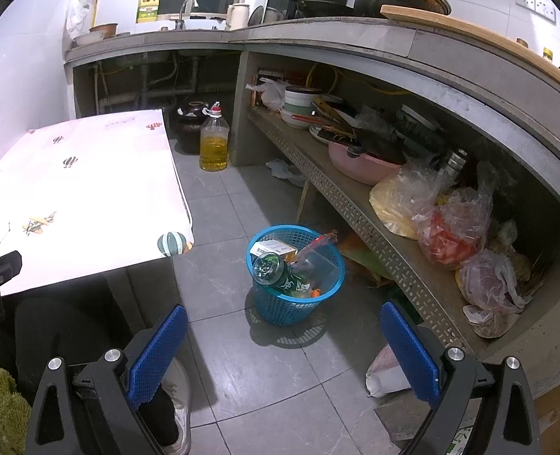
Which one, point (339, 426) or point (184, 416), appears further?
point (339, 426)

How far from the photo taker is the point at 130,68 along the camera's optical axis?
1123mm

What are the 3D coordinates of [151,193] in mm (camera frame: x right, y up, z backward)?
(-167, 46, -280)

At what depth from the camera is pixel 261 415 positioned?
0.454m

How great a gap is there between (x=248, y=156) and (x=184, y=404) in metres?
1.209

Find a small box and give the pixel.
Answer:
[275,248]

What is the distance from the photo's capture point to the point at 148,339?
0.076 m

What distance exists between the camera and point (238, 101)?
110.8cm

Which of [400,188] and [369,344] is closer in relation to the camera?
[400,188]

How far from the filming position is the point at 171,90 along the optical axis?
1.288 m

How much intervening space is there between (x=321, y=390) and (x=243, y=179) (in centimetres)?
102.9

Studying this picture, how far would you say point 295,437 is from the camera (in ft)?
1.366

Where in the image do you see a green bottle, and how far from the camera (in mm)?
[281,275], 463 mm

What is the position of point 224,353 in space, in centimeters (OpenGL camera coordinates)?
(-14.9, -33.7, -56.8)

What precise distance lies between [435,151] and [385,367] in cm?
69.9

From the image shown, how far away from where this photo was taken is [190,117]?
3.913 feet

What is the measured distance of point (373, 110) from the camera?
0.770 metres

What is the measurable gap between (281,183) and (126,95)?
131.1 cm

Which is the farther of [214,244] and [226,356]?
[214,244]
